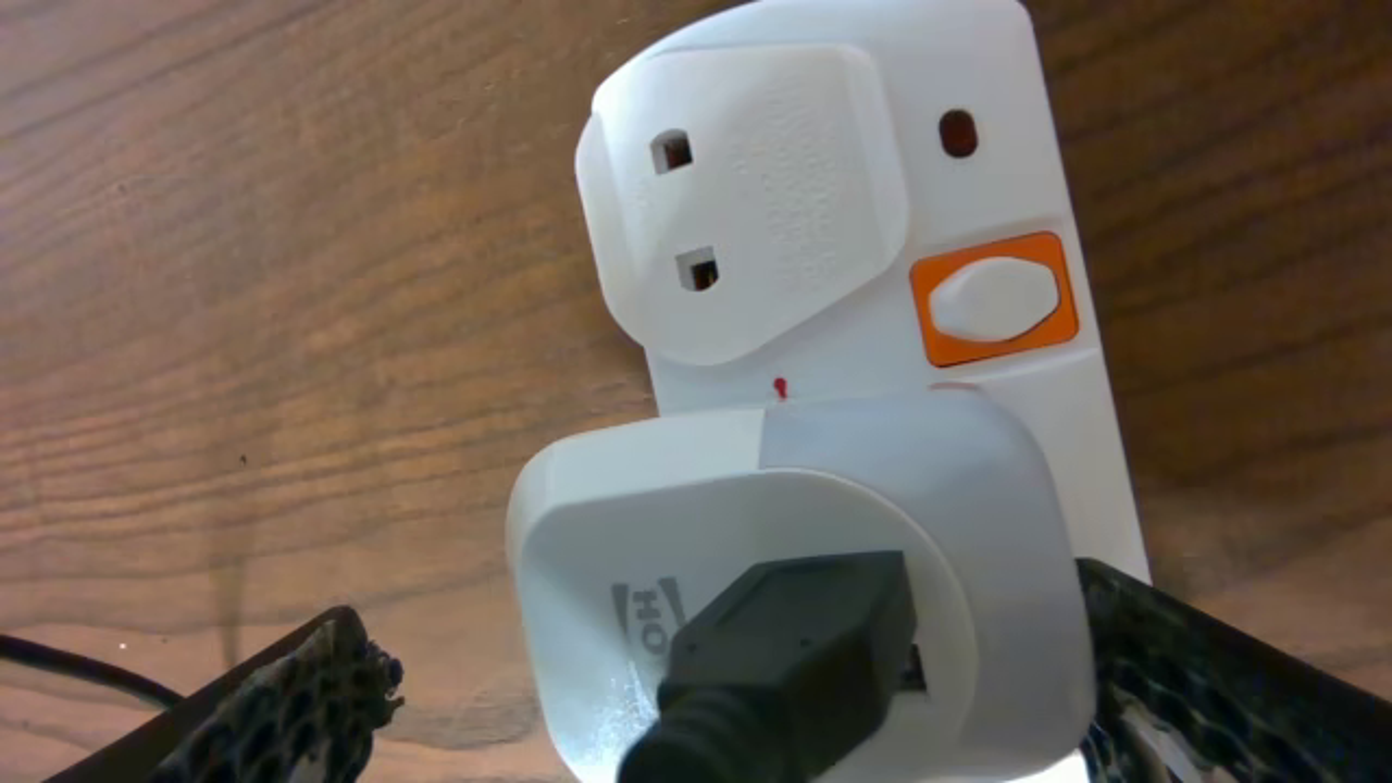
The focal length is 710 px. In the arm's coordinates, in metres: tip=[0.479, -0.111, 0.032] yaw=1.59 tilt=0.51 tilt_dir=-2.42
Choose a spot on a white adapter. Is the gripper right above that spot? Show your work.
White adapter: pixel (818, 166)
Where the gripper would land: (687, 646)
Error right in the image ≈ 0.014 m
Error up in the image ≈ 0.066 m
Image right, in the arm's axes = (cos(yaw), sin(yaw)) = (cos(1.59), sin(1.59)) = (-0.019, 1.000)
Image up, in the arm's axes = (-sin(yaw), cos(yaw)) = (-1.000, -0.019)
Move = error right × image right + error up × image up = 0.014 × (-0.019, 1.000) + 0.066 × (-1.000, -0.019) = (-0.066, 0.013) m
Target = tip + move = (0.479, -0.111) + (-0.066, 0.013) = (0.413, -0.098) m
Length of the move = √((-0.066)² + 0.013²) = 0.067 m
Lined up (within 0.02 m)? 0.067 ≥ 0.02, so no
